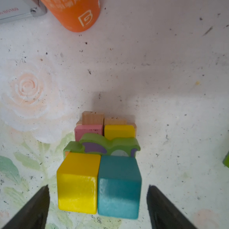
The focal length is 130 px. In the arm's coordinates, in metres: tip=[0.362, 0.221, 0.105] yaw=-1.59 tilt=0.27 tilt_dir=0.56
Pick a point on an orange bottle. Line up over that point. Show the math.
Orange bottle: pixel (75, 12)
Going straight down, the gripper lands at: (96, 193)
Error right in the image ~ -0.025 m
Error up in the image ~ 0.128 m
Image right, in the arm's axes = (cos(yaw), sin(yaw)) = (cos(-1.59), sin(-1.59)) = (-0.019, -1.000)
Image up, in the arm's axes = (-sin(yaw), cos(yaw)) = (1.000, -0.019)
Move = error right * image right + error up * image up = -0.025 * (-0.019, -1.000) + 0.128 * (1.000, -0.019) = (0.128, 0.023) m
Target = tip + move = (0.362, 0.221) + (0.128, 0.023) = (0.490, 0.244) m
Length of the move = sqrt(0.128**2 + 0.023**2) = 0.130 m
Lined up before moving (within 0.02 m)? 0.130 >= 0.02, so no
